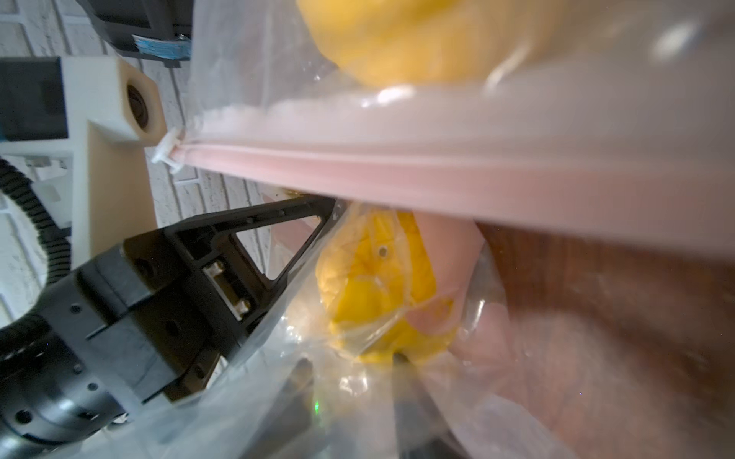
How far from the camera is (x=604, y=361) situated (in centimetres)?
7.8

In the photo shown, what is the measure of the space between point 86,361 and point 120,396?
0.017 meters

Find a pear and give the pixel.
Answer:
(377,285)

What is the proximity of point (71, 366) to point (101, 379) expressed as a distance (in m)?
0.015

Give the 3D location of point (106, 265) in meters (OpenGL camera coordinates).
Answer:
(-0.087, -0.013, -0.090)

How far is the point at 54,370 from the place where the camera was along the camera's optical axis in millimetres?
95

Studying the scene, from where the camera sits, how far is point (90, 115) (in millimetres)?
105

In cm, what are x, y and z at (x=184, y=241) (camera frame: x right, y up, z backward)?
(-7.4, -0.7, -11.2)

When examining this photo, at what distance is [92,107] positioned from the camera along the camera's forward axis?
0.105m

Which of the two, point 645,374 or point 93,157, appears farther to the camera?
point 93,157

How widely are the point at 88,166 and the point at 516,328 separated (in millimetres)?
184

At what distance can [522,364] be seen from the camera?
0.331 feet

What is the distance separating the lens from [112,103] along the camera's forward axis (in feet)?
0.351

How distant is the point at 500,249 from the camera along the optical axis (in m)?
0.095

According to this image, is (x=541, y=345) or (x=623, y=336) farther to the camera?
(x=541, y=345)

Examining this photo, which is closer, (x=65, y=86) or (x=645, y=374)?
(x=645, y=374)

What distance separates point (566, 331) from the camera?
0.280 ft

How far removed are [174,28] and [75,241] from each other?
33.8 cm
